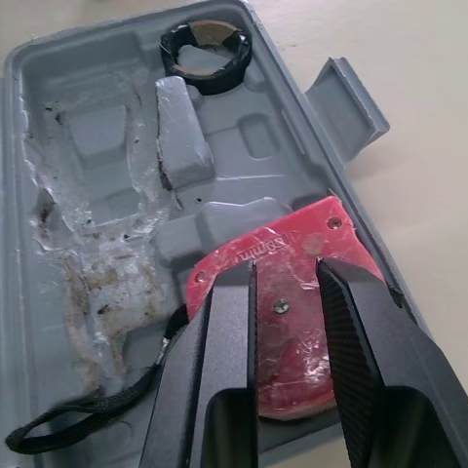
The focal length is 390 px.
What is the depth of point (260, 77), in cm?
18.0
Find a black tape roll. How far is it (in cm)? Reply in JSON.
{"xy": [206, 33], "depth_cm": 19.4}
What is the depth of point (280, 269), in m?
0.121
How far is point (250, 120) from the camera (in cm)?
17.2
